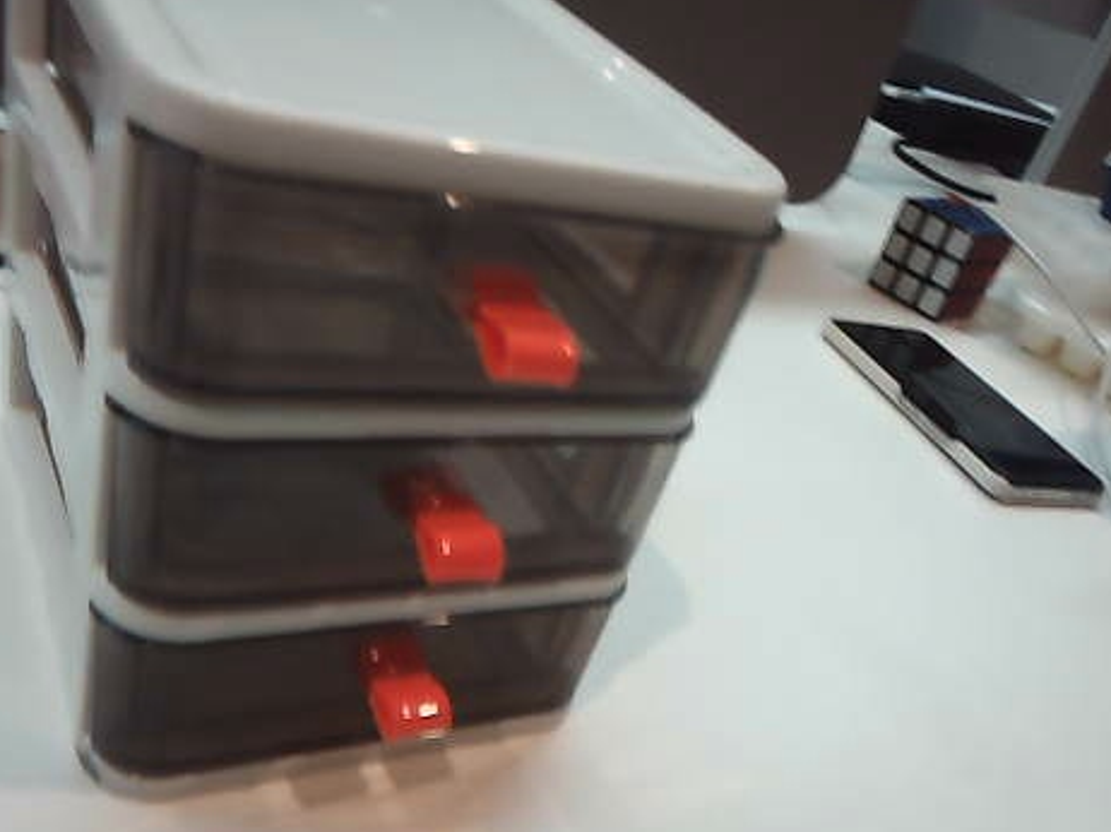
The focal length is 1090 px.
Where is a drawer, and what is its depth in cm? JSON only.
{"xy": [179, 708], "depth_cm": 24.5}
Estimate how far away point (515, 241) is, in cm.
20.6
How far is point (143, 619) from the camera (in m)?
0.223
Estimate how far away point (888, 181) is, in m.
1.021
